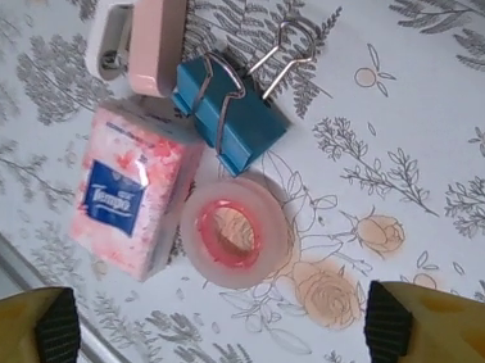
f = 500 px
In a Ken Burns effect going from the pink tape roll at pixel [238, 231] to the blue square at pixel [128, 195], does the view drift right or left?
left
If the image were rotated 180 degrees, which side would the blue square at pixel [128, 195] be on, right or left?
right
